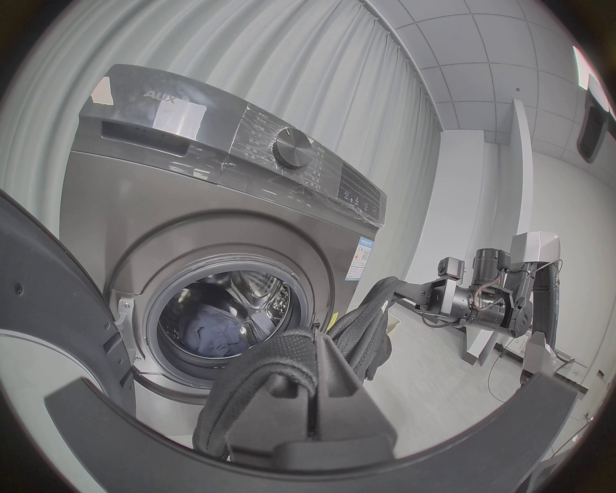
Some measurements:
closest between point (213, 137) and point (272, 270):
Point (213, 137).
depth reading for point (402, 244):
1.786m.
point (180, 286) depth:
0.192m.
distant one of point (406, 168), point (189, 254):
Point (406, 168).
range to point (305, 260):
0.309m.
3D distance between point (272, 270) and point (189, 254):
0.129m.
measured distance point (180, 286) to point (402, 244):
2.046m.
